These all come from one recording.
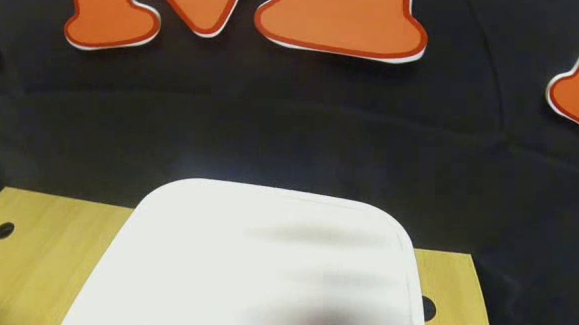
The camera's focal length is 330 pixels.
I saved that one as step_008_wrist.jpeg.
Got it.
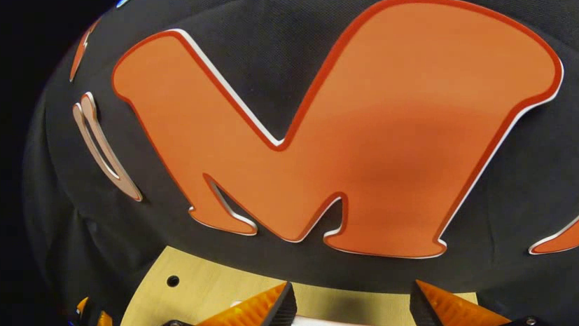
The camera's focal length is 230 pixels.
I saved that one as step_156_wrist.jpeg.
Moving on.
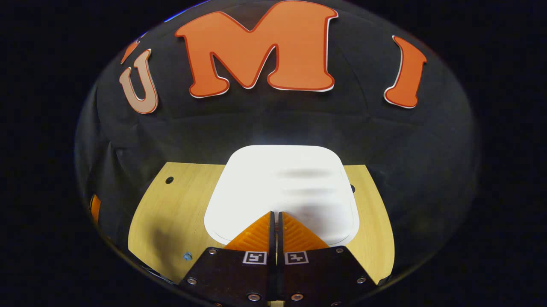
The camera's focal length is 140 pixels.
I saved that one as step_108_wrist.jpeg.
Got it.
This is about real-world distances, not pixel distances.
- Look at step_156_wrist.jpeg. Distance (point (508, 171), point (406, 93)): 10.4 cm.
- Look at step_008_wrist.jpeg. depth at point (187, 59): 29.0 cm.
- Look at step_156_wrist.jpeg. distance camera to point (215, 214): 27.2 cm.
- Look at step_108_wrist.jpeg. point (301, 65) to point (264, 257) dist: 31.7 cm.
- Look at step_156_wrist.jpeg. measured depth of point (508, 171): 10.3 cm.
